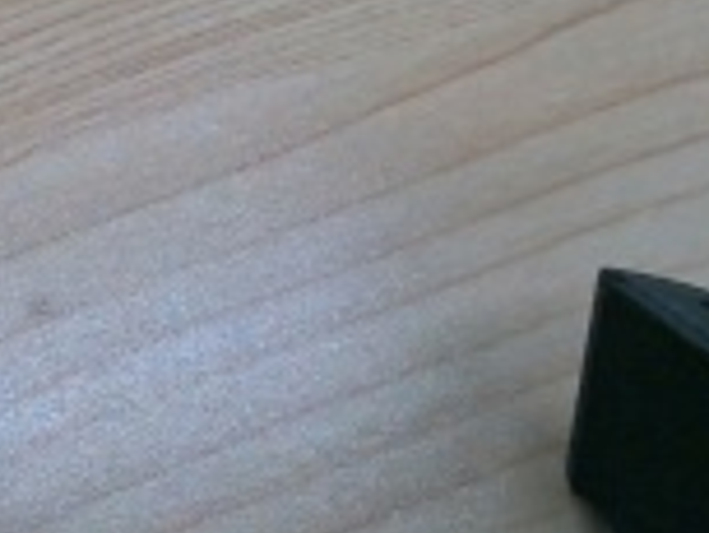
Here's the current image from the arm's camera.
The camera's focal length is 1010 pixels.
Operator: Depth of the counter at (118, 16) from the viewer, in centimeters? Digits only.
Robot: 13.5
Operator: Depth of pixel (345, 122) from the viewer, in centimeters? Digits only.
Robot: 13.4
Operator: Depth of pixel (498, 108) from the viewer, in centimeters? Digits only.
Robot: 14.0
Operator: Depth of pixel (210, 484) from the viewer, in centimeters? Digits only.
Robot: 11.0
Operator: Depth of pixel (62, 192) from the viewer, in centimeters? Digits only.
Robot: 12.1
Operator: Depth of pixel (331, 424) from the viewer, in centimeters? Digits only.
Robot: 11.6
